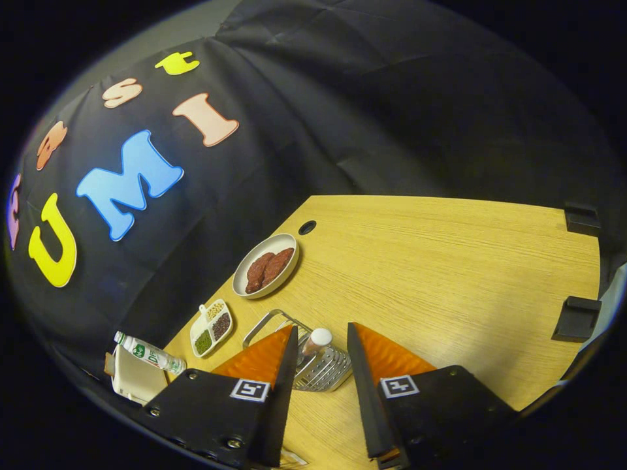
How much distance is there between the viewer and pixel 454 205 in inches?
11.47

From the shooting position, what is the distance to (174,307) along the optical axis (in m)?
0.583

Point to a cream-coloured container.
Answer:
[134,382]

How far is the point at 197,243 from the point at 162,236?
0.131 meters

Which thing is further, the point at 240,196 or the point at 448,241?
the point at 240,196

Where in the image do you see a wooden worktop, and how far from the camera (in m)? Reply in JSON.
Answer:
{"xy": [454, 274], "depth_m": 0.218}

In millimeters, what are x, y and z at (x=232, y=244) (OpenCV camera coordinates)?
(-287, 36, 717)

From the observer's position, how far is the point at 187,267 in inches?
24.50

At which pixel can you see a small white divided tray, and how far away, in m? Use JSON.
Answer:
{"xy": [211, 327], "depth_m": 0.394}

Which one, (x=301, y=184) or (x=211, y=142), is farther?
(x=301, y=184)

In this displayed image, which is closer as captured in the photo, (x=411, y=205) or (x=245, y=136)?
(x=411, y=205)

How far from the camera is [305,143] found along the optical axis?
2.695 feet

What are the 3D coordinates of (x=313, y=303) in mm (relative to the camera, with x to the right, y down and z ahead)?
(0, 122, 319)

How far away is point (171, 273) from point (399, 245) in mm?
679

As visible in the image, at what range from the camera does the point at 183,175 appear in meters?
0.610

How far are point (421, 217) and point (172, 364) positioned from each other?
0.626 m

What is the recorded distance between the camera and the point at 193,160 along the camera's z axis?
629 mm

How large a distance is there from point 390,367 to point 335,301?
22.1 centimetres

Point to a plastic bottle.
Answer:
[150,353]

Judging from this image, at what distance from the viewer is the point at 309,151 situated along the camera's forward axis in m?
0.832

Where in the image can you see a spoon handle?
(317,341)

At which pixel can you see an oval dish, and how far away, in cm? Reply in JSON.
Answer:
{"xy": [266, 266], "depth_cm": 45.8}

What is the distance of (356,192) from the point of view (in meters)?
0.860
